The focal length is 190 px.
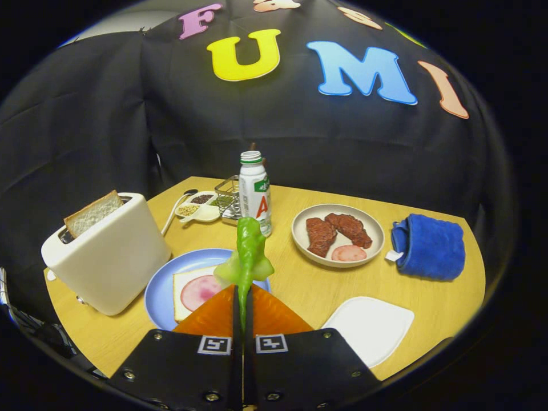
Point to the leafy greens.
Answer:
(248, 253)

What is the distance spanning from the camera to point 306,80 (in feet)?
1.595

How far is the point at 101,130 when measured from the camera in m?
0.526

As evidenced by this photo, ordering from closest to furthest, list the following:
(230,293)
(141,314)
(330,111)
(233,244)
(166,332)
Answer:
1. (166,332)
2. (230,293)
3. (141,314)
4. (233,244)
5. (330,111)

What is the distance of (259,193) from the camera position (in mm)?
353

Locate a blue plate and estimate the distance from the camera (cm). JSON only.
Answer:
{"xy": [162, 285], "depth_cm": 25.6}

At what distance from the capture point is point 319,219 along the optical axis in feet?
1.498

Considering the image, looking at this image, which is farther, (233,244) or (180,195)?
(180,195)

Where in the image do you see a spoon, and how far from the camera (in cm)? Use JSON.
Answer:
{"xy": [204, 214], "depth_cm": 50.0}

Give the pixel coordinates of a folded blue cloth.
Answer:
[430, 246]

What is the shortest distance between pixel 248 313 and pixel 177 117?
89.4 cm

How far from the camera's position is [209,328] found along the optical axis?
0.234 feet

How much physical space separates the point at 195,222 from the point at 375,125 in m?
0.666

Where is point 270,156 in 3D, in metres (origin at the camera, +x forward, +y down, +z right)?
(0.669, -0.208, -0.009)

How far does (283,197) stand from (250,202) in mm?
264

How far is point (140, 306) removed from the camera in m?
0.216

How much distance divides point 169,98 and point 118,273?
85.6 centimetres

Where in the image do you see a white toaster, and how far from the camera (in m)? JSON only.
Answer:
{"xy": [111, 257], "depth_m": 0.187}

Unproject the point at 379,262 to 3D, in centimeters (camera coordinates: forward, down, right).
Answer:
(32.6, 12.8, 22.4)

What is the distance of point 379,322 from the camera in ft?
0.624

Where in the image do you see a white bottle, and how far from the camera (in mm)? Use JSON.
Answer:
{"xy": [255, 191], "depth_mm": 348}

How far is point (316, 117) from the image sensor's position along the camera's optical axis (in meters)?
0.550

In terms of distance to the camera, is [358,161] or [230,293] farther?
[358,161]
